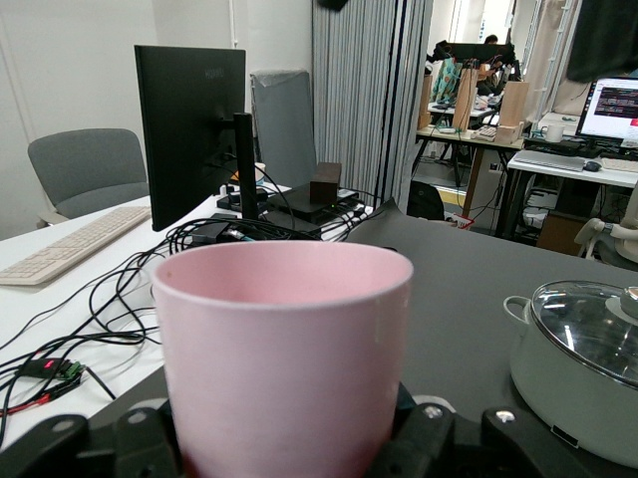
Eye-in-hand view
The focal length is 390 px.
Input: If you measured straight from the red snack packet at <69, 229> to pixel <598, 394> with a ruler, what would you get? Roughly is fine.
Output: I can't answer that: there isn't a red snack packet in the photo.
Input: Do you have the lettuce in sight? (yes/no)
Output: no
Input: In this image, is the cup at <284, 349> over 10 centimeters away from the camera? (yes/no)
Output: no
